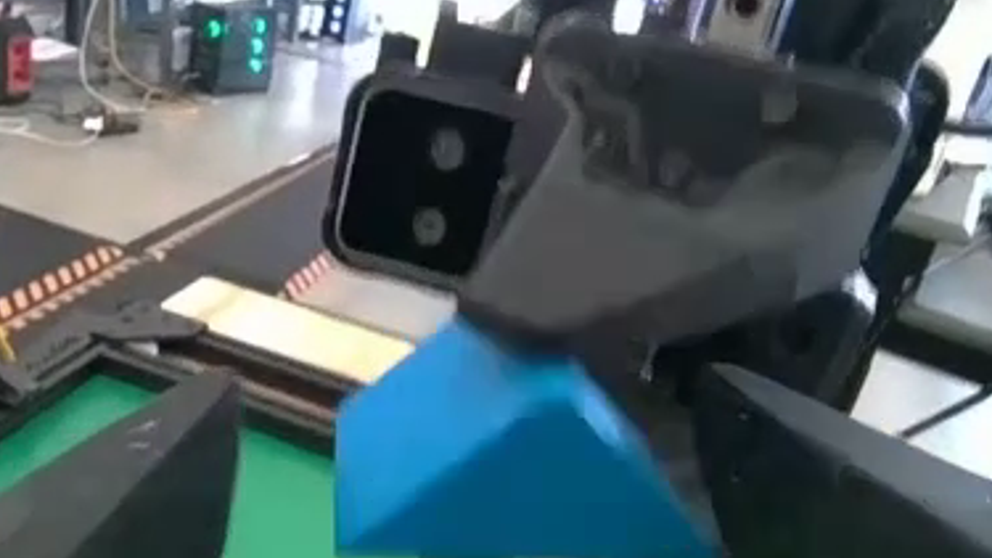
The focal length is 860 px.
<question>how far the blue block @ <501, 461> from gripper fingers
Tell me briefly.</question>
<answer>Straight-line range from the fingertips to the blue block @ <501, 461>: 2.4 centimeters.</answer>
